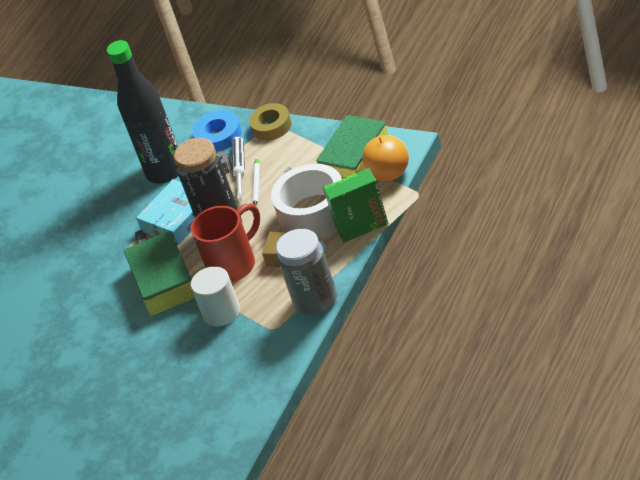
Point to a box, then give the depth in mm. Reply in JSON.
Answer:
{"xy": [356, 205], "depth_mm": 2759}

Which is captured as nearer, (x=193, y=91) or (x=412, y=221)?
(x=412, y=221)

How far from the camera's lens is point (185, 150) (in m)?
2.77

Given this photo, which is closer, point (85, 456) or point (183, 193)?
point (85, 456)

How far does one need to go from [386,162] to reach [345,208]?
4.20 inches

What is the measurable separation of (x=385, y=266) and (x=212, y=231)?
0.94 metres

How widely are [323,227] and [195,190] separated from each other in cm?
18.1

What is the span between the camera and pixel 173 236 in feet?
9.38

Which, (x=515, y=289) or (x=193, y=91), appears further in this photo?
(x=193, y=91)

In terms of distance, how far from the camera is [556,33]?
13.312 feet

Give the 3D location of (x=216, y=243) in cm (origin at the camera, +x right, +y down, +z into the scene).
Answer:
(-13.7, 0.5, 273.9)

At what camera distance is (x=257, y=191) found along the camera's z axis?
290.1 cm

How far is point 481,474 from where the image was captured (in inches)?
130.66

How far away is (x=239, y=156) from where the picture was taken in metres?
2.95

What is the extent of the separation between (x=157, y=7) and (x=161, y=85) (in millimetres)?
352

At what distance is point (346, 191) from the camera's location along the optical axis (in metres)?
2.74

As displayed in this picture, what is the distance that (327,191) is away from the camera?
2.75 meters

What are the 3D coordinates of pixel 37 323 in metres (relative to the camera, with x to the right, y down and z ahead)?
(-0.386, 0.114, 2.824)
